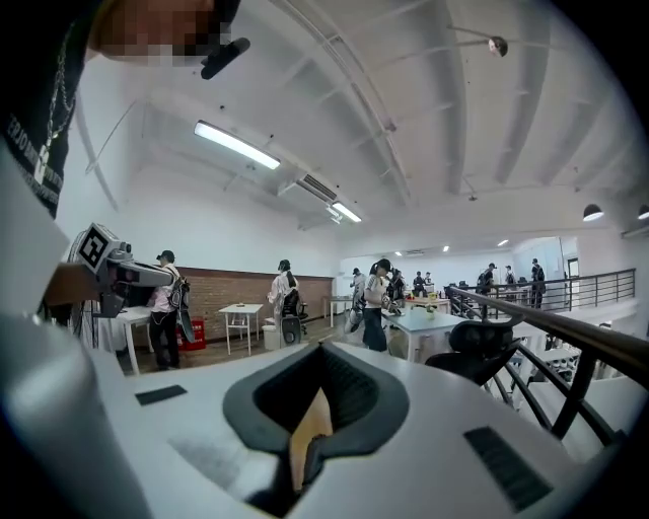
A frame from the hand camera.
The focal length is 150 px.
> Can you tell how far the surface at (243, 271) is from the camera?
9.6ft.
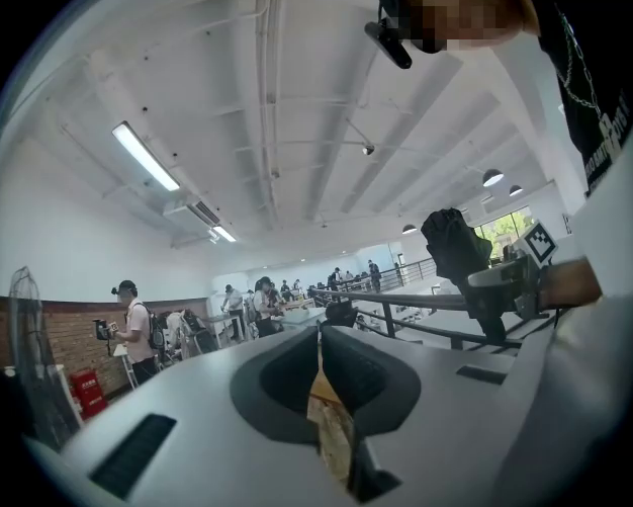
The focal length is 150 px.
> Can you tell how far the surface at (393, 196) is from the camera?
15.0ft.
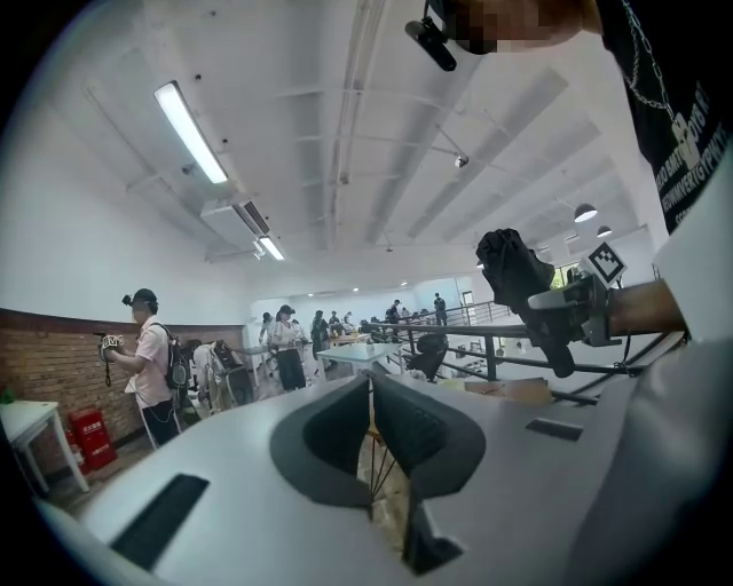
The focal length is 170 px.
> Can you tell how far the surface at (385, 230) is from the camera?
15.2ft.
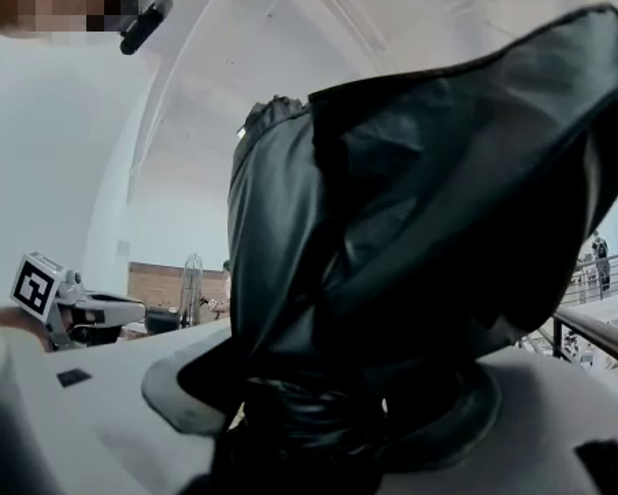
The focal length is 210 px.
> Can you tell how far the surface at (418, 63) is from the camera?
4.9ft.
